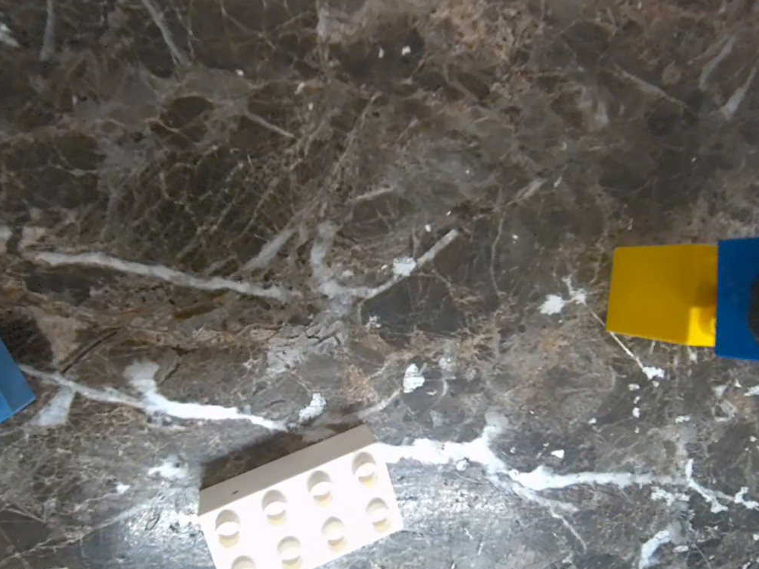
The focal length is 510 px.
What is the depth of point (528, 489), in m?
0.209
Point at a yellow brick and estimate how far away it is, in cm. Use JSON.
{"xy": [663, 280], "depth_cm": 18.0}
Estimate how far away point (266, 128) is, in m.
0.172
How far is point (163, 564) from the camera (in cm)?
18.2
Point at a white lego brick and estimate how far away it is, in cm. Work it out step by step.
Position in the image: (314, 505)
Edge pixels: (211, 549), (389, 477)
Span in pixels = √((389 − 211)² + (549 − 477)²) = 192 px
True span ≈ 6.2 cm
Distance from the camera = focal length × true span ÷ span in pixels = 510 × 6.2 ÷ 192 = 16.5 cm
